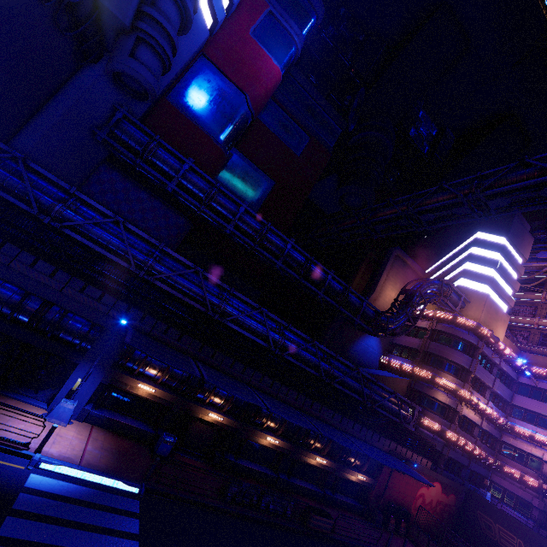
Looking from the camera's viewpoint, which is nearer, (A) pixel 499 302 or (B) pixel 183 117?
(B) pixel 183 117

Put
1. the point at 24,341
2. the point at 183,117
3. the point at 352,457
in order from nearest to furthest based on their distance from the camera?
1. the point at 24,341
2. the point at 183,117
3. the point at 352,457

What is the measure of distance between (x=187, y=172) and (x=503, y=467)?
46142 millimetres

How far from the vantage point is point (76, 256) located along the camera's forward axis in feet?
50.4

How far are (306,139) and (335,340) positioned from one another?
2644 cm

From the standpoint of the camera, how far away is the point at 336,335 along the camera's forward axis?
3428 cm

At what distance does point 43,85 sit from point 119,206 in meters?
7.14

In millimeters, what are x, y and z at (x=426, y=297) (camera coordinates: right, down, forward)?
(18059, 2782, 32375)

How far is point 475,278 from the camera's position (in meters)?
35.5

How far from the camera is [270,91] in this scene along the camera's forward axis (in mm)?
25766

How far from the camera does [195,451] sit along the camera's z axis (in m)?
18.5

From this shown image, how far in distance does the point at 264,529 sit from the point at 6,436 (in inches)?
538

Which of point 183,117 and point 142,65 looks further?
point 183,117

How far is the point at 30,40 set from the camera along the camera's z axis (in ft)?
39.5

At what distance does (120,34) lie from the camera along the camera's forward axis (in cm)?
1425

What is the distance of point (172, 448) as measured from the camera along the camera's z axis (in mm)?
16344

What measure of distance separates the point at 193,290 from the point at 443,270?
37184 mm

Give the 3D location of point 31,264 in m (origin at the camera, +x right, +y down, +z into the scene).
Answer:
(-12.82, -0.47, 14.47)

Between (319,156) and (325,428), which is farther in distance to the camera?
(319,156)

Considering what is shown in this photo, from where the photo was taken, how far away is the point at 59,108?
15.6 m

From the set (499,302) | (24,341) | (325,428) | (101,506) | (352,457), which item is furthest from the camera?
(499,302)

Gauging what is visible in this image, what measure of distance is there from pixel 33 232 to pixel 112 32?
37.6ft

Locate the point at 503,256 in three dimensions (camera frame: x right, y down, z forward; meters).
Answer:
(30.77, -2.23, 36.53)
